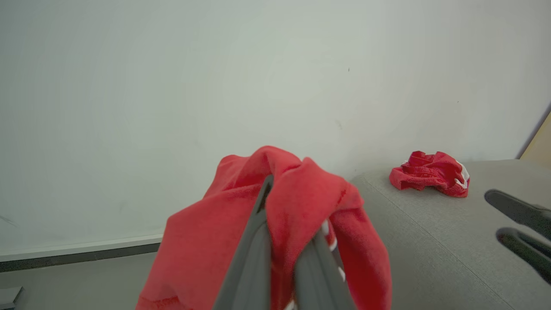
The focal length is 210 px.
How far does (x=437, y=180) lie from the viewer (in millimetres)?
481

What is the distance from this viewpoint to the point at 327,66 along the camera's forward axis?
0.563m

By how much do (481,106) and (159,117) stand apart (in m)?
1.213

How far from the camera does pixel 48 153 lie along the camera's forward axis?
440mm

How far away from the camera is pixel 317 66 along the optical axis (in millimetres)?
553

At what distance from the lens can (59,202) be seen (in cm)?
49.6

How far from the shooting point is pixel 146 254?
64.6 cm

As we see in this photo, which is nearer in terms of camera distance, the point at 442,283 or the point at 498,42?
the point at 442,283

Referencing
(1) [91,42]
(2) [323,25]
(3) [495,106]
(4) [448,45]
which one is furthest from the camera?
(3) [495,106]

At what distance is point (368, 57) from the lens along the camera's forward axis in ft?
1.936

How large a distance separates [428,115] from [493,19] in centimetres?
37.1

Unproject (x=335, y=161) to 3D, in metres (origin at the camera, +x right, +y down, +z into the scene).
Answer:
(0.206, -0.010, 0.738)

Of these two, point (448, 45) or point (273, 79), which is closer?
point (273, 79)

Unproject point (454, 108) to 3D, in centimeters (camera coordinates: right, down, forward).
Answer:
(71.2, -22.1, 81.5)

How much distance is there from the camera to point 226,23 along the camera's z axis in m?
0.441

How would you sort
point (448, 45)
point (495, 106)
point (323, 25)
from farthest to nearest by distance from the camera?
point (495, 106) → point (448, 45) → point (323, 25)

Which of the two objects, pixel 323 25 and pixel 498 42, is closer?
pixel 323 25

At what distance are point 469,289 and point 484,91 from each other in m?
0.865

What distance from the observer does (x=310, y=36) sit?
511 mm

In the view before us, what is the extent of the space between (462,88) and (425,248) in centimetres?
70.1

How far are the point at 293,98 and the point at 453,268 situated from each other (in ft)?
1.678

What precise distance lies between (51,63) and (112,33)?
12.8 centimetres

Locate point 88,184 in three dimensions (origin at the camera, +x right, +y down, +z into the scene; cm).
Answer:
(-46.5, 5.2, 50.1)
